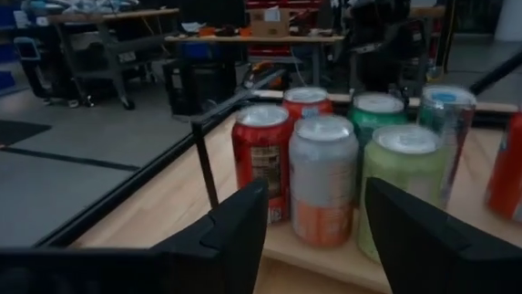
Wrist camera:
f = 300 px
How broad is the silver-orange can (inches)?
approx. 2.3 inches

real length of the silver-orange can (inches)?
approx. 5.2 inches

